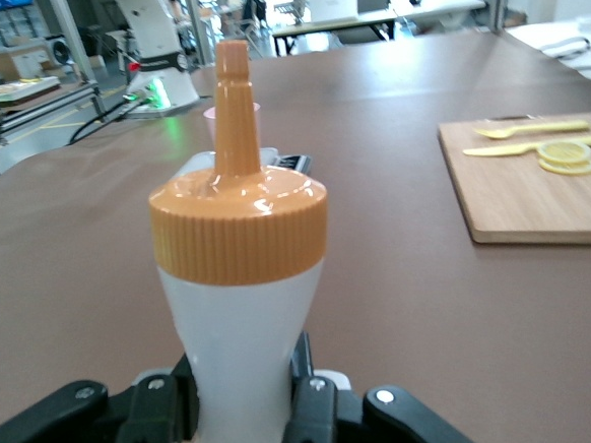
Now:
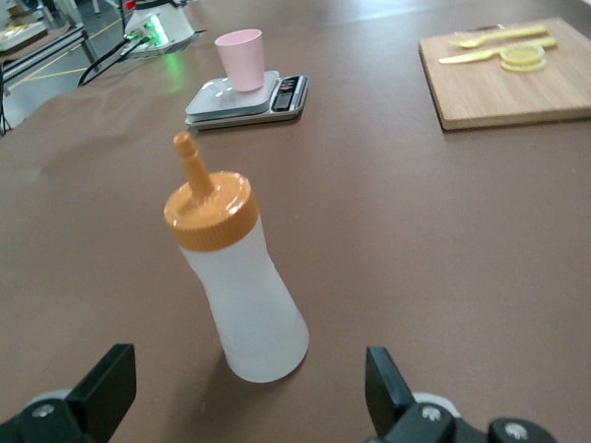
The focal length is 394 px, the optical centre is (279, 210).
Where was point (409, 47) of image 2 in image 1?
[427, 131]
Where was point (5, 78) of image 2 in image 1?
[4, 128]
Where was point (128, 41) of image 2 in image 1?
[128, 101]
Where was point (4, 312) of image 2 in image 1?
out of view
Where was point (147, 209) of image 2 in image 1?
[89, 316]
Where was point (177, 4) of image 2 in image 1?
[183, 69]
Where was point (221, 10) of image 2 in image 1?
hidden
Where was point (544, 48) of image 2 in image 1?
[590, 147]
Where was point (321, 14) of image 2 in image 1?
[332, 89]
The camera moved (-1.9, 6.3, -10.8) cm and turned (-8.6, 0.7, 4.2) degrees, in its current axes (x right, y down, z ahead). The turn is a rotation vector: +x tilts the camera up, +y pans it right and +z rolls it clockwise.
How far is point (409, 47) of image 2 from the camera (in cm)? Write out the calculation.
In image 1: (427, 131)
Lens distortion: small
Corrected for the turn = (427, 131) rotated by (8.6, -0.7, -4.2) degrees = (419, 57)
Parallax in x = 419 - 409 = 10 px
Pixels from centre = 419 - 279 = 140 px
Depth = (focal length * move right - pixels from centre * move ahead) / parallax = (394 * (-1.9) - 140 * (-10.8)) / 10 = (-748.6 - (-1512)) / 10 = 763.4 / 10 = 76.3 cm
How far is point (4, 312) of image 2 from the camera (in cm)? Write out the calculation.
In image 1: out of view, so can't triangulate
Depth ≈ 42.6 cm
